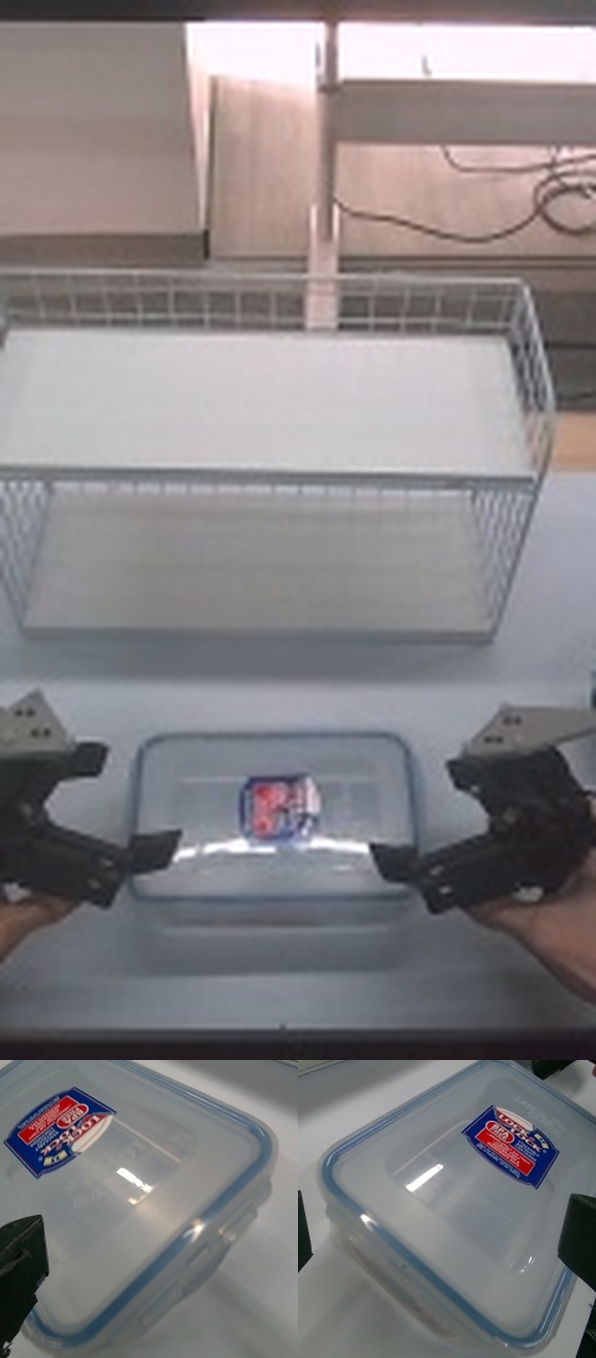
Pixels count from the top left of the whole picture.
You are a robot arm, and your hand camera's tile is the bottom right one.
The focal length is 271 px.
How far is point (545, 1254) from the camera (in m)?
0.126
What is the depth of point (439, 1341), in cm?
16.0
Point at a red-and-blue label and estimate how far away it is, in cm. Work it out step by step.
Position in the image: (518, 1137)
Edge pixels: (478, 1118), (547, 1170)
Size in the image = √((547 - 478)² + (1170 - 1118)²) = 86 px
True size ≈ 5.1 cm
Distance from the camera = focal length × true size / size in the image = 271 × 5.1 / 86 = 16.1 cm
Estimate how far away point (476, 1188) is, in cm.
13.3
